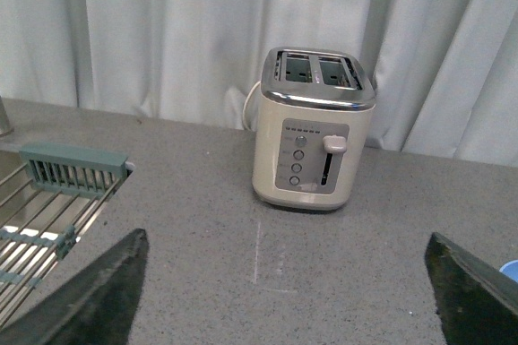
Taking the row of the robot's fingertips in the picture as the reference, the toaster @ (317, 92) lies above it.
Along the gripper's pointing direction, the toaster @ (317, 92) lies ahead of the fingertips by 361mm.
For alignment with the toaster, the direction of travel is right.
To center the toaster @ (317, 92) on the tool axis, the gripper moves 74mm right and 66mm down.
